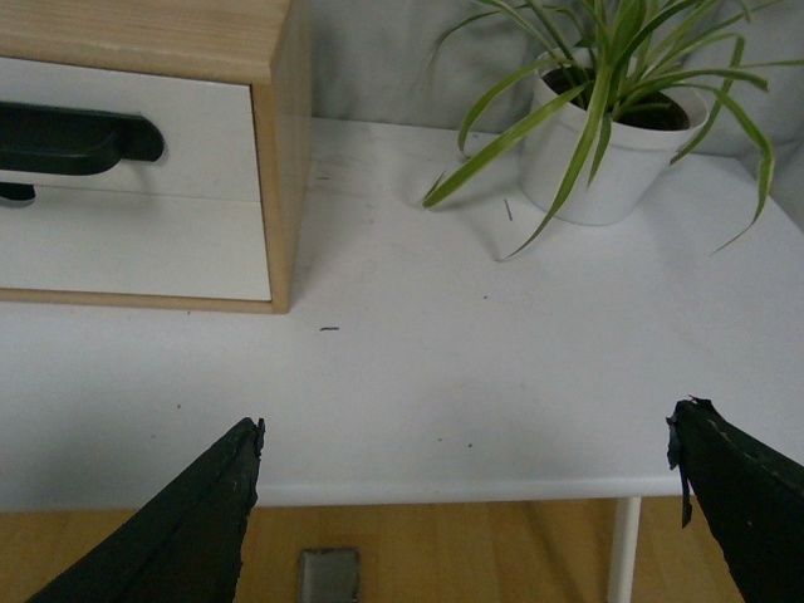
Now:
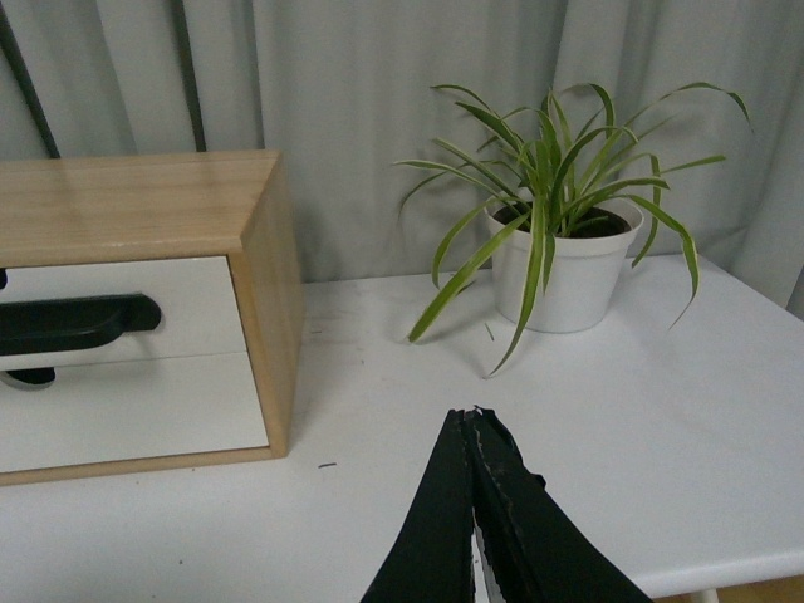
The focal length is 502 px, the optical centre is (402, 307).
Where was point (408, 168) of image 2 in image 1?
[456, 1]
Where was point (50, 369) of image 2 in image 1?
[30, 187]
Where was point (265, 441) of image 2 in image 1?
[267, 296]
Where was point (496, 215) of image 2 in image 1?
[546, 78]
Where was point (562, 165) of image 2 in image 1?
[641, 31]
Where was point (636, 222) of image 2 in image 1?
[697, 119]
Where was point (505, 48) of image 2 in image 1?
out of view
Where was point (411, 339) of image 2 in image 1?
[426, 204]
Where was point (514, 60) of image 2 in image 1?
out of view
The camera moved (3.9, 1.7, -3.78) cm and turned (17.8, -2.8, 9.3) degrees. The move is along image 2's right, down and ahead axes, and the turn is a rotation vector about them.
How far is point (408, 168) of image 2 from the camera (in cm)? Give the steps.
Match in image 1: (456, 1)
Lens distortion: small
Without the rotation = (456, 1) rotated by (-17.8, 2.8, -9.3) degrees = (440, 179)
Shift in x = 440 − 408 = 32 px
Pixels from centre = 440 − 402 = 38 px
Depth = (focal length × move right − pixels from centre × move ahead) ÷ shift = (502 × 3.9 − 38 × (-3.78)) ÷ 32 = (1957.8 − (-143.64)) ÷ 32 = 2101.44 ÷ 32 = 65.7 cm
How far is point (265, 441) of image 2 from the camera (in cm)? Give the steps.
Match in image 1: (267, 296)
Lens distortion: small
Without the rotation = (267, 296) rotated by (-17.8, 2.8, -9.3) degrees = (300, 476)
Shift in x = 300 − 265 = 35 px
Pixels from centre = 300 − 402 = -102 px
Depth = (focal length × move right − pixels from centre × move ahead) ÷ shift = (502 × 3.9 − (-102) × (-3.78)) ÷ 35 = (1957.8 − 385.56) ÷ 35 = 1572.24 ÷ 35 = 44.9 cm
